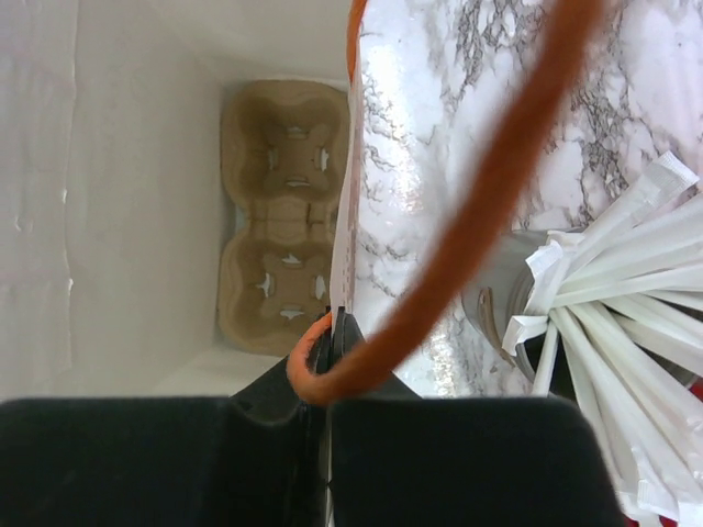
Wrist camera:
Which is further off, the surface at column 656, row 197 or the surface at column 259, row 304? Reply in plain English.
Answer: The surface at column 259, row 304 is the more distant one.
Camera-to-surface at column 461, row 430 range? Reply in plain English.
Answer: The camera is 1.3 inches from the surface at column 461, row 430.
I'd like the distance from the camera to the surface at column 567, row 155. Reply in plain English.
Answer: Somewhere near 14.6 inches.
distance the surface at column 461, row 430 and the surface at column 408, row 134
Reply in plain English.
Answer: Somewhere around 14.5 inches.
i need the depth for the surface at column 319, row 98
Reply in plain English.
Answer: Maybe 13.5 inches.
